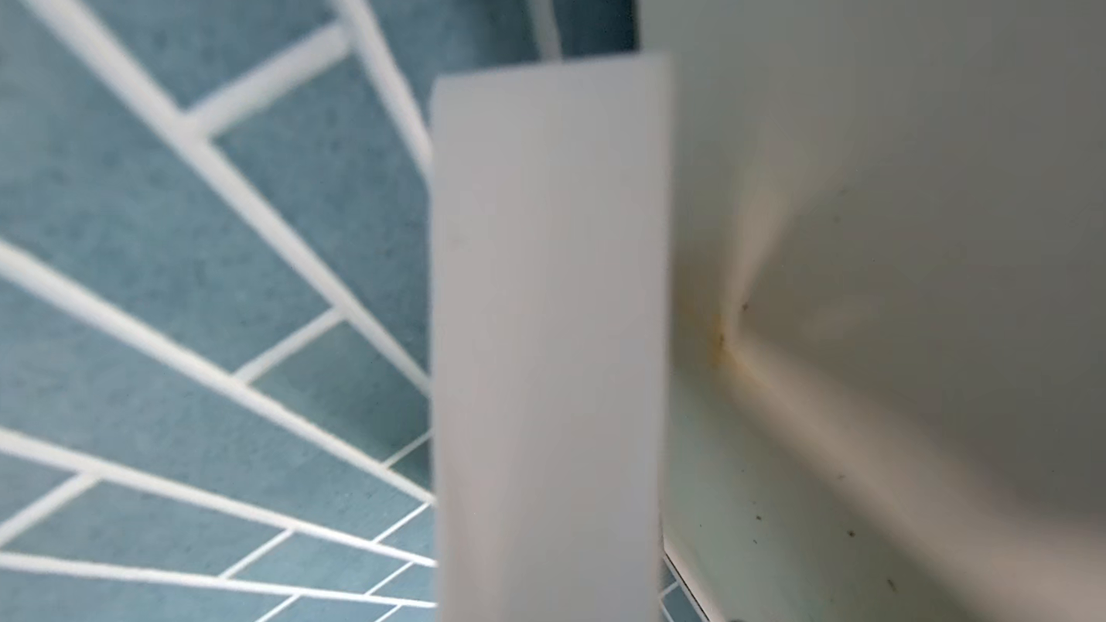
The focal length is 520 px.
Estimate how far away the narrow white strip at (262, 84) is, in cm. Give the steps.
Physical size: about 3.5 cm
Opposite edges: (192, 128), (346, 34)
Size in pixels = sqrt((346 - 192)^2 + (128 - 34)^2) = 180 px
Distance from the camera = focal length * physical size / size in pixels = 520 * 3.5 / 180 = 10.1 cm
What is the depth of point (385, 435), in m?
0.221
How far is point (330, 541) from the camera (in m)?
0.259
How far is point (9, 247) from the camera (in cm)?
10.1
